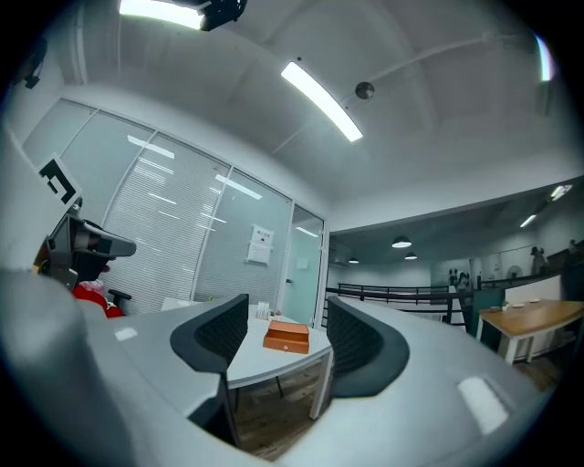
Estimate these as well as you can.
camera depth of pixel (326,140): 223.1 cm
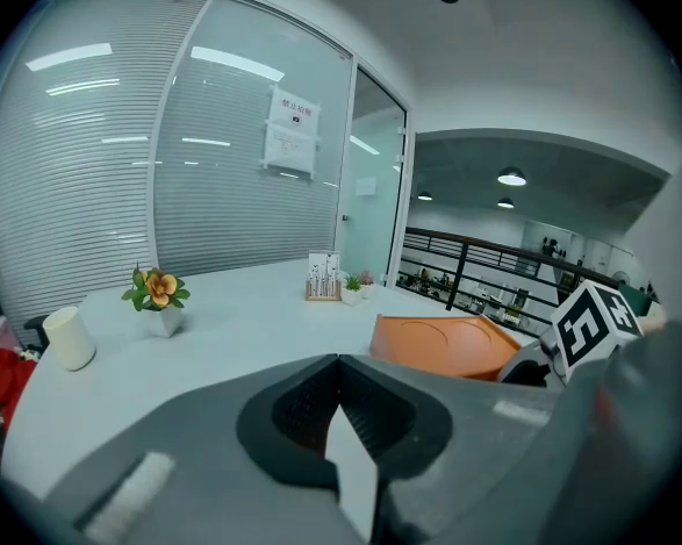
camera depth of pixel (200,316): 33.0 cm
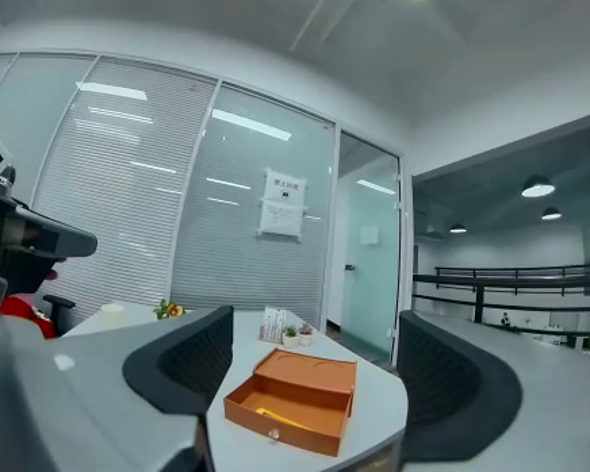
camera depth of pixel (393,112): 196.6 cm
